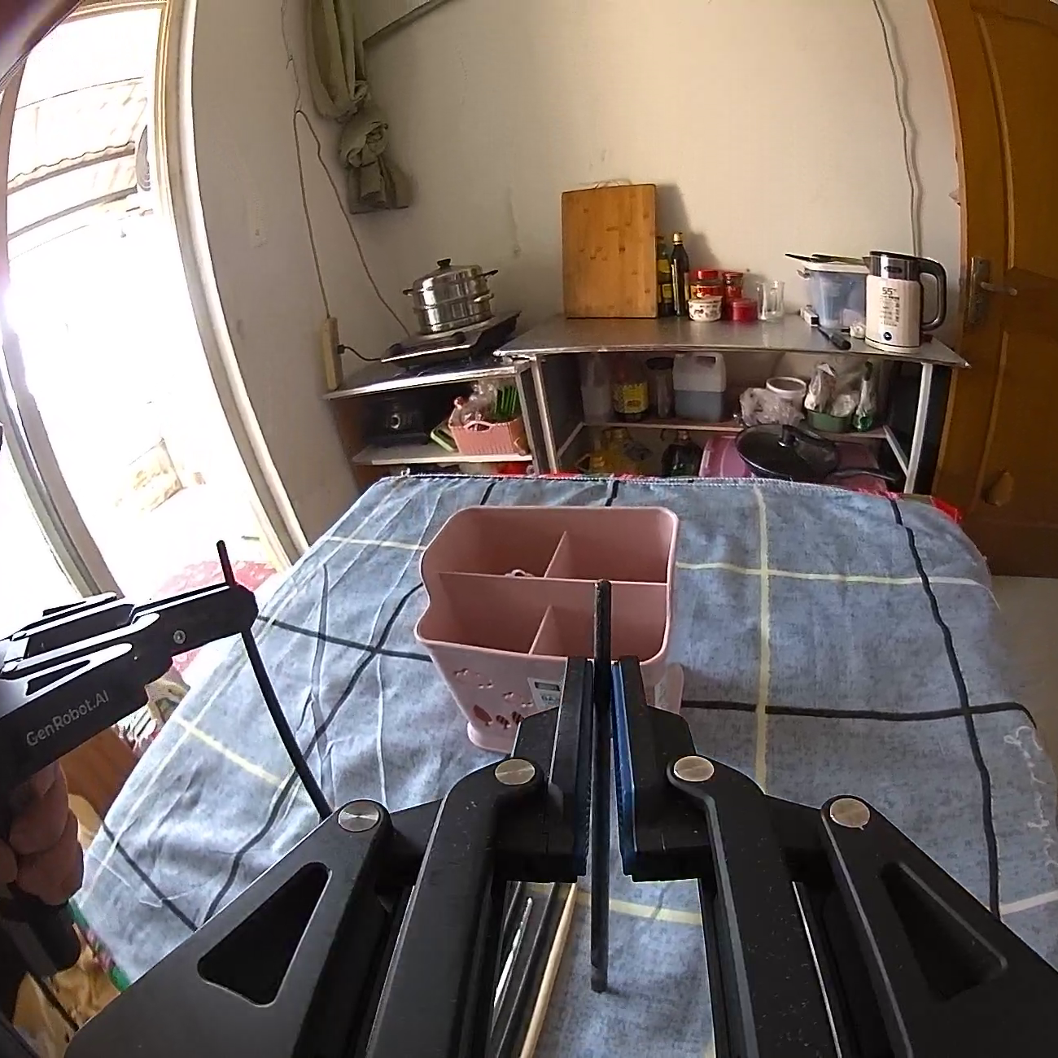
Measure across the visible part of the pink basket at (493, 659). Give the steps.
Real size: about 15.3 cm
Edges: (416, 631), (670, 626)
Size in the image = sqrt((670 - 416)^2 + (631 - 626)^2) = 254 px
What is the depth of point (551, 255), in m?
1.466
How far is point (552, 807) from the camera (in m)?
0.069
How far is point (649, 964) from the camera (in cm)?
19.8
